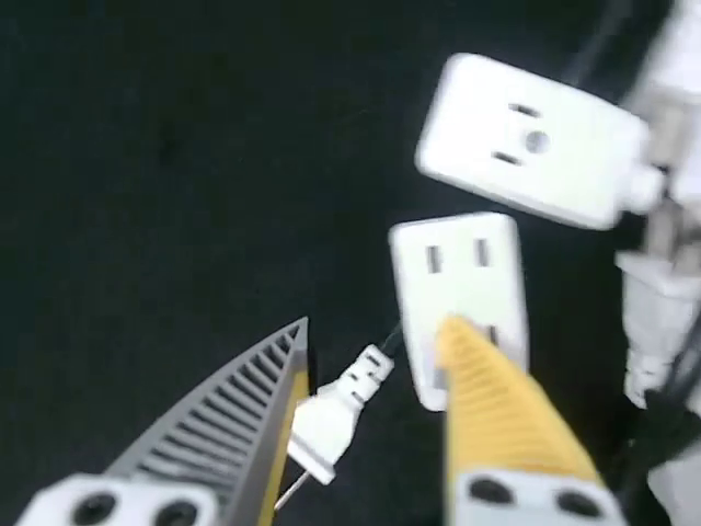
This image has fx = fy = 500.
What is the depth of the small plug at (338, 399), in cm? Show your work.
Physical size ≈ 3.9 cm
Opposite edges: (302, 466), (366, 348)
Apparent size = √((366 − 302)² + (466 − 348)²) = 134 px
Depth = focal length × physical size ÷ apparent size = 500 × 3.9 ÷ 134 = 14.6 cm
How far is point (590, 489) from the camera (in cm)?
7.3
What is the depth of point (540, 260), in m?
0.140
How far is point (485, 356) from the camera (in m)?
0.106
